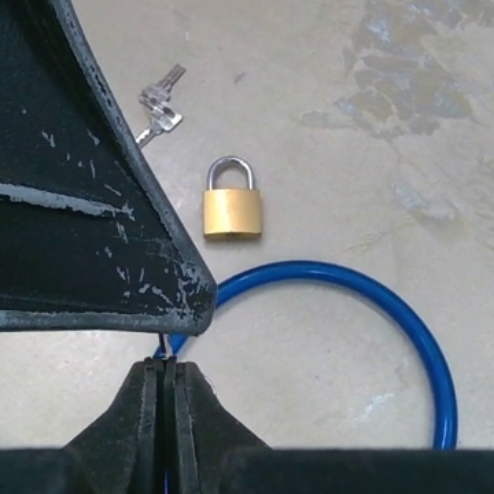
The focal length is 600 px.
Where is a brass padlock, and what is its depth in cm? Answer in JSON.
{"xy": [231, 203], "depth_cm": 37.7}
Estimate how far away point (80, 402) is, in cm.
35.6
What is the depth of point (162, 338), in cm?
36.2
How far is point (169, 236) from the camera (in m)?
0.128
